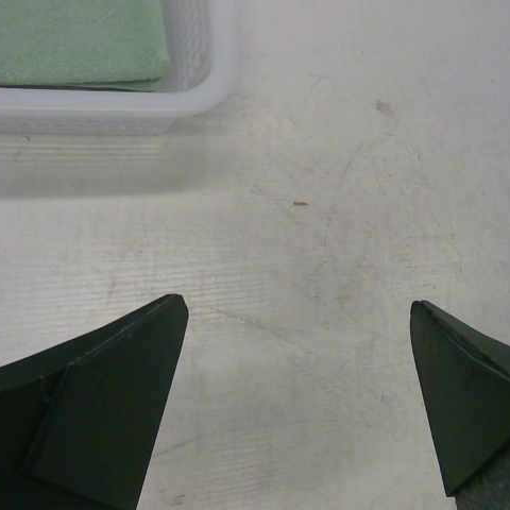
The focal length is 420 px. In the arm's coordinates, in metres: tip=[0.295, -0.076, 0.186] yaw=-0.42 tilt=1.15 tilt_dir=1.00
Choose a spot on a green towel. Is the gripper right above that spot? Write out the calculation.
Green towel: pixel (51, 43)
Going straight down, the gripper lands at: (233, 334)
Offset right in the picture ≈ -0.133 m
Offset up in the picture ≈ 0.177 m
Picture right, in the arm's axes = (cos(yaw), sin(yaw)) = (cos(-0.42), sin(-0.42)) = (0.913, -0.408)
Picture up, in the arm's axes = (-sin(yaw), cos(yaw)) = (0.408, 0.913)
Move = offset right * picture right + offset up * picture up = -0.133 * (0.913, -0.408) + 0.177 * (0.408, 0.913) = (-0.049, 0.216) m
Goal = tip + move = (0.295, -0.076) + (-0.049, 0.216) = (0.246, 0.140) m
Distance to move = sqrt((-0.049)^2 + 0.216^2) = 0.221 m
Lined up (within 0.02 m)? 0.221 >= 0.02, so no
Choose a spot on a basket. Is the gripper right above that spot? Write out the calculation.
Basket: pixel (200, 26)
Going straight down, the gripper lands at: (233, 334)
Offset right in the picture ≈ -0.042 m
Offset up in the picture ≈ 0.180 m
Picture right, in the arm's axes = (cos(yaw), sin(yaw)) = (cos(-0.42), sin(-0.42)) = (0.913, -0.408)
Picture up, in the arm's axes = (-sin(yaw), cos(yaw)) = (0.408, 0.913)
Move = offset right * picture right + offset up * picture up = -0.042 * (0.913, -0.408) + 0.180 * (0.408, 0.913) = (0.035, 0.181) m
Goal = tip + move = (0.295, -0.076) + (0.035, 0.181) = (0.330, 0.105) m
Distance to move = sqrt(0.035^2 + 0.181^2) = 0.184 m
Lined up (within 0.02 m)? 0.184 >= 0.02, so no
